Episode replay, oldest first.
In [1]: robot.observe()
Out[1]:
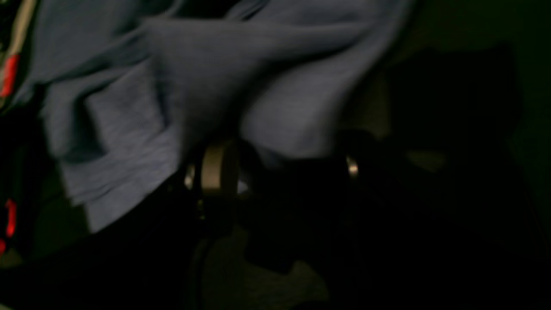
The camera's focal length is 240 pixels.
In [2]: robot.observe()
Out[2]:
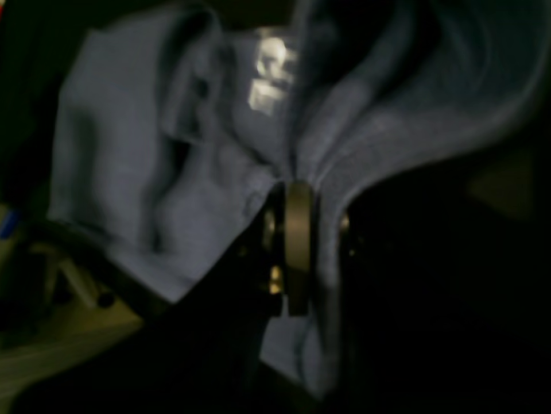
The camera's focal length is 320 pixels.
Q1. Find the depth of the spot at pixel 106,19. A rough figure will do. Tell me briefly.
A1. Roughly 0.33 m from the viewpoint.

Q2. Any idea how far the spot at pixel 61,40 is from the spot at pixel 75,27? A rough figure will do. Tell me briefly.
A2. Close to 0.03 m.

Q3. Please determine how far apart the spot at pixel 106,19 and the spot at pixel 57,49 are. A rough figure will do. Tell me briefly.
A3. Best guess: 0.08 m.

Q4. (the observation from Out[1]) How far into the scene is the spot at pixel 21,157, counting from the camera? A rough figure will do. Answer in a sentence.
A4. The depth is 0.22 m.

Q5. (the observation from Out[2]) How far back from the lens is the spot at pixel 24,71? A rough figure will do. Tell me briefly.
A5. 0.41 m from the camera.

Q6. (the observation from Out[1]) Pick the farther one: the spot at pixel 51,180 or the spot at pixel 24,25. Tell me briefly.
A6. Looks like the spot at pixel 24,25.

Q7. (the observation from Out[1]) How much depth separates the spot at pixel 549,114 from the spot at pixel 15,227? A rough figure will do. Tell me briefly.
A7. 0.15 m.

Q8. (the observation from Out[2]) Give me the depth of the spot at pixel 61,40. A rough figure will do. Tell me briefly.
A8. Looks like 0.37 m.

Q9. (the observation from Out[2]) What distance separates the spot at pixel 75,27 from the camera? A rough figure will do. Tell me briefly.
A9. About 0.36 m.

